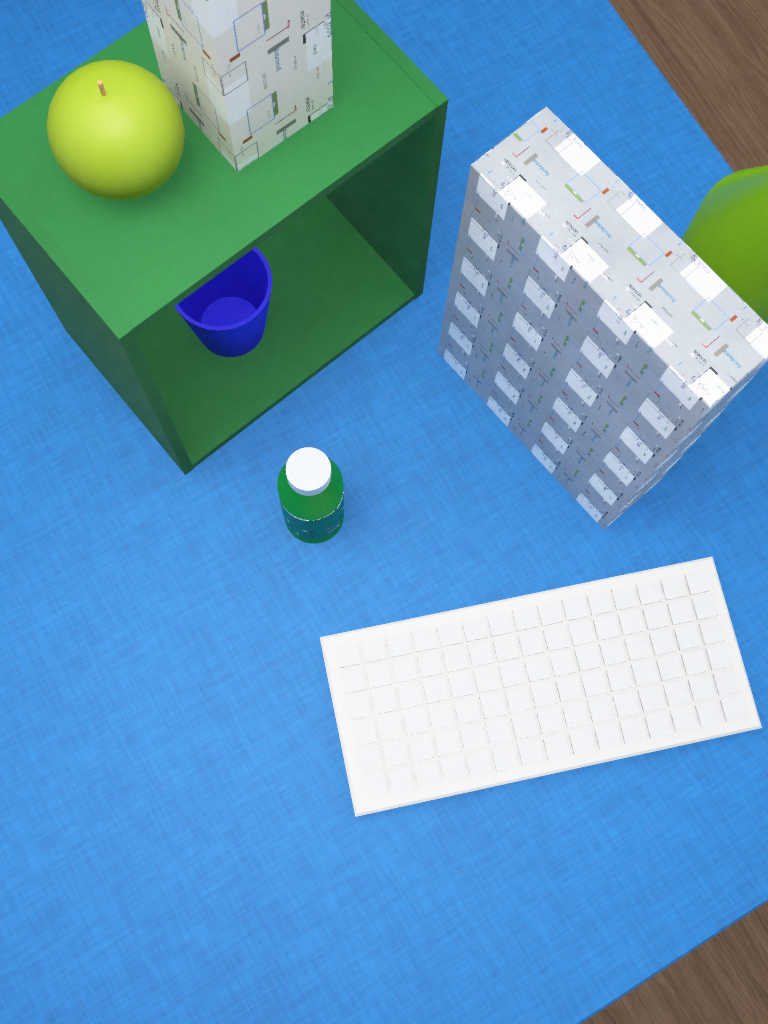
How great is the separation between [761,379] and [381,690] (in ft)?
1.287

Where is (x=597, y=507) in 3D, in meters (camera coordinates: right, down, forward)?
(0.159, -0.003, 0.868)

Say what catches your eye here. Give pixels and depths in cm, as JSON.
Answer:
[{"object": "box", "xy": [589, 319], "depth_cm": 67.0}, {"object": "keyboard", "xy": [536, 685], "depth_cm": 84.2}]

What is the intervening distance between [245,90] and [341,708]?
431mm

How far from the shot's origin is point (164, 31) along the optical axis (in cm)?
61.0

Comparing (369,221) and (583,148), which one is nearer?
(583,148)

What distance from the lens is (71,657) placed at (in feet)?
2.807

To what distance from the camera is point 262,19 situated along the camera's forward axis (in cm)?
56.7

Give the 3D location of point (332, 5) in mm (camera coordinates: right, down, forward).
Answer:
(-31, -304, 699)

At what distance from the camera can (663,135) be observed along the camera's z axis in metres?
0.980

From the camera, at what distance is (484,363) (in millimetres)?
856

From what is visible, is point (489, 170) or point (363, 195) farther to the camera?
point (363, 195)

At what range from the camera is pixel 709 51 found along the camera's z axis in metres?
2.040

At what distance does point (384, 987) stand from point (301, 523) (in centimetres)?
32.6

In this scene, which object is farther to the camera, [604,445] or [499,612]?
[499,612]

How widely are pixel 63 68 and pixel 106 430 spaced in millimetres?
326

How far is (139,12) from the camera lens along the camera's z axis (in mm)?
998

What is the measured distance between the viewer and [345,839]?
828mm
